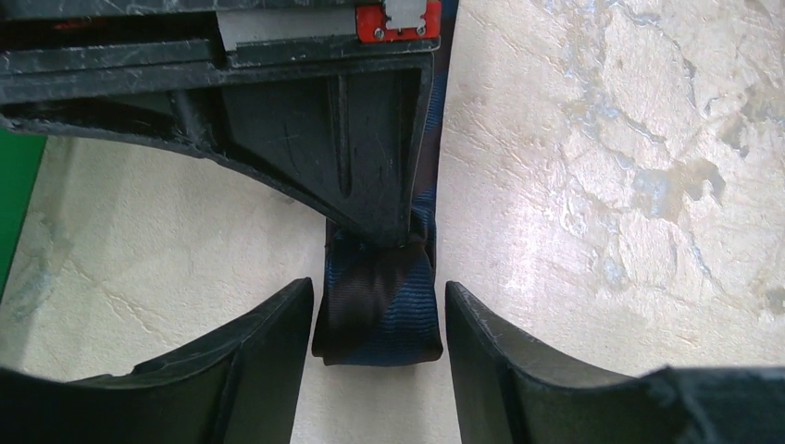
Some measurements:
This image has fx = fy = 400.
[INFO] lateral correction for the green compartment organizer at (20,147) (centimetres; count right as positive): -15.0
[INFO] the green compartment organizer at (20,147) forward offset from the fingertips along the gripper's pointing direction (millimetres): 53
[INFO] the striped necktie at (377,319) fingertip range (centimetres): 1.6
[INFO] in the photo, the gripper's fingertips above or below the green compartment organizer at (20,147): below
